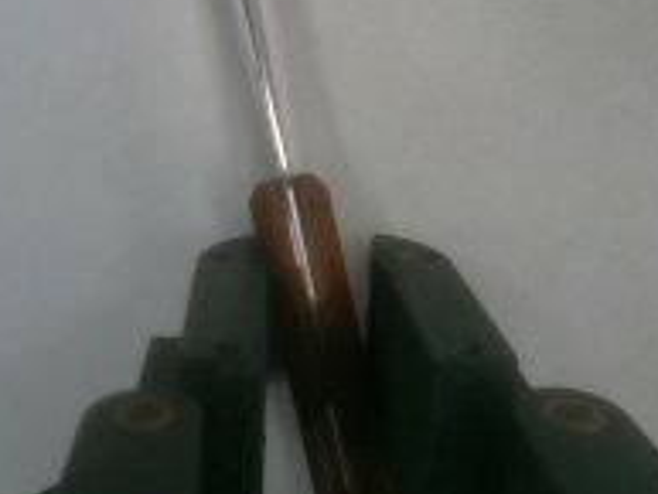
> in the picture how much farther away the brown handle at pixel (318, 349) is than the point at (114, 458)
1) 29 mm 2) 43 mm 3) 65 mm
1
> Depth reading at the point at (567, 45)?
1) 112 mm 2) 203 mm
1
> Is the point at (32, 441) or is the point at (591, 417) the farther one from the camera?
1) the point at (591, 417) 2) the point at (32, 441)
2
